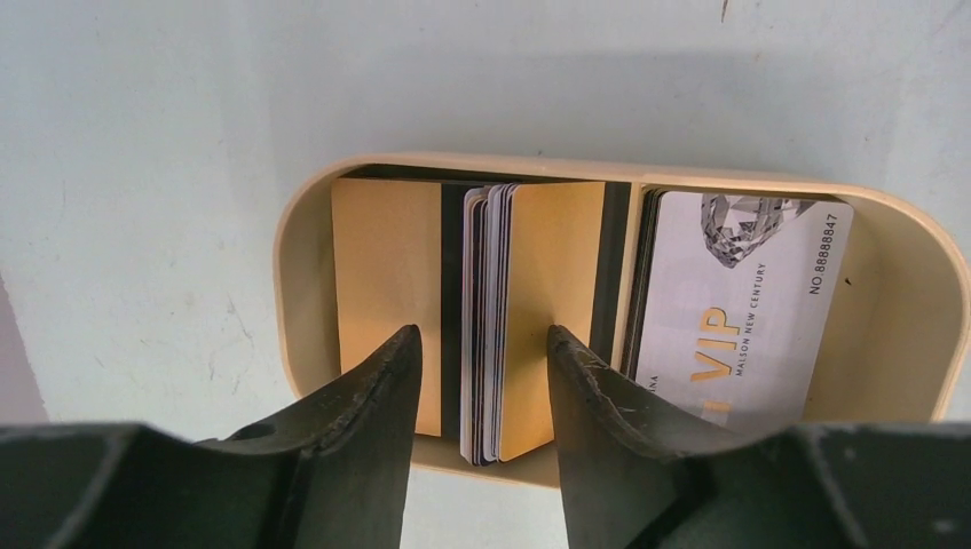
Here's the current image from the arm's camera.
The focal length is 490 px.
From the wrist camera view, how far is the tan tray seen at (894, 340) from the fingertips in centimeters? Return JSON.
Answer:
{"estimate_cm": 11.8}
